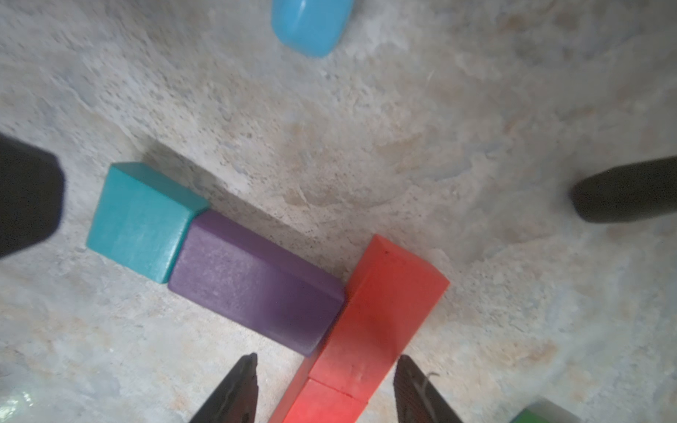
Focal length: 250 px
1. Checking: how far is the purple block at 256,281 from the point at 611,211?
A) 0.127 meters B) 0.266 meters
A
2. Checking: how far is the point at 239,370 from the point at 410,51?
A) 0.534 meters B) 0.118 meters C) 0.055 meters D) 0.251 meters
B
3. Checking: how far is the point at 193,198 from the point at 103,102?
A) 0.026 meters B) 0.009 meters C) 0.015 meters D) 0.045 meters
D
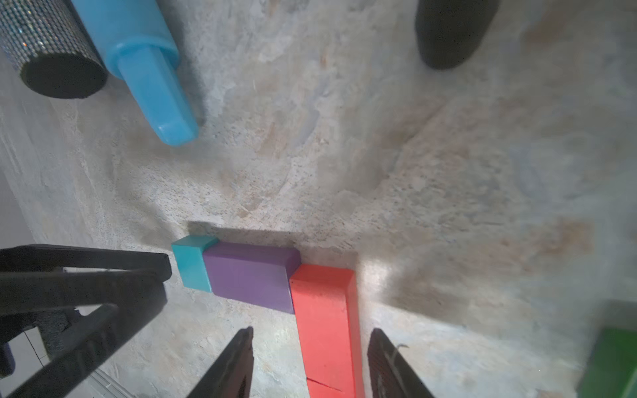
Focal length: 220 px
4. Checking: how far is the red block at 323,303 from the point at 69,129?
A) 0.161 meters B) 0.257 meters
B
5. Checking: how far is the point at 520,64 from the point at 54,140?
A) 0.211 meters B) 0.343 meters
B
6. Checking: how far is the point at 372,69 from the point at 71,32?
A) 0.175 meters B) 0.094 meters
A
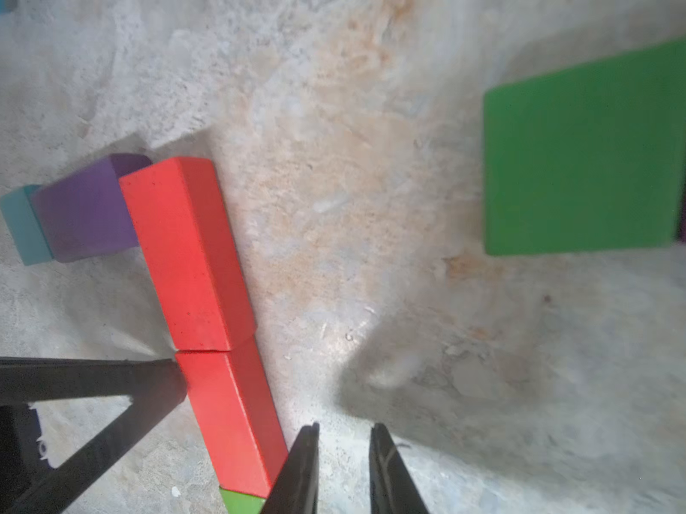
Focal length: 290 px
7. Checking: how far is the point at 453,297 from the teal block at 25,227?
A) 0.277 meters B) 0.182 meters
B
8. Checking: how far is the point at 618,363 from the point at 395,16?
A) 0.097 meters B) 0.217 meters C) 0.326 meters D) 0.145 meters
A
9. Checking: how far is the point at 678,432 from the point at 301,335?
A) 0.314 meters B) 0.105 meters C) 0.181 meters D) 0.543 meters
B
